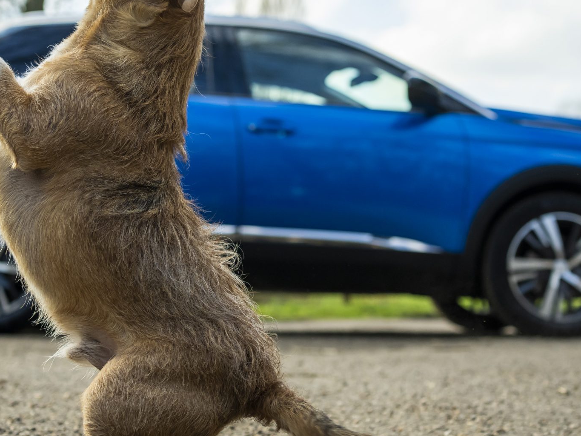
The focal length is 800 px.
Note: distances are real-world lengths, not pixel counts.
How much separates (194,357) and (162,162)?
66cm

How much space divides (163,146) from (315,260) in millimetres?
3523

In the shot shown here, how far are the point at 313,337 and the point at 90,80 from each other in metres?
4.87

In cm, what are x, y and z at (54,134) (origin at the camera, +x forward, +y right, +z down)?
(237, -71, -25)

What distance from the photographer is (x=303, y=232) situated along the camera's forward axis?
6.02 metres

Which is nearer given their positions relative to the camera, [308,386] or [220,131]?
[308,386]

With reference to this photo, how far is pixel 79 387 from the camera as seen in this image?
4.30 m

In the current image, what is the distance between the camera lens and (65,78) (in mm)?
2480

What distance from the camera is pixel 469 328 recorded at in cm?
778

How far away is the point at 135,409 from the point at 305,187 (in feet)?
12.8

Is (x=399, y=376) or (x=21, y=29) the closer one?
(x=399, y=376)

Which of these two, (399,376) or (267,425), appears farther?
(399,376)

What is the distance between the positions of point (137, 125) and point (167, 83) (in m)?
0.19

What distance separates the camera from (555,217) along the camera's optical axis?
6.35 meters

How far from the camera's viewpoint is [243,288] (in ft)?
8.66

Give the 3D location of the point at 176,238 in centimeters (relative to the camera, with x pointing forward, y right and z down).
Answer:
(249, -36, 6)

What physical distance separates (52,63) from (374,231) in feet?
12.6

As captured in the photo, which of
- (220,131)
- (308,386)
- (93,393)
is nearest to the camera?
(93,393)

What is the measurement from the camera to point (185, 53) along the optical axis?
8.81 ft

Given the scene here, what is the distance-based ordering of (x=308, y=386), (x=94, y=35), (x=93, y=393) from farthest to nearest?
1. (x=308, y=386)
2. (x=94, y=35)
3. (x=93, y=393)

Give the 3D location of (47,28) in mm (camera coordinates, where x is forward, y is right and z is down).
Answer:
(5998, -1844, -1441)

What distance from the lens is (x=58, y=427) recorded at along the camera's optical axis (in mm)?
3305

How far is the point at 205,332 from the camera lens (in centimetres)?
235
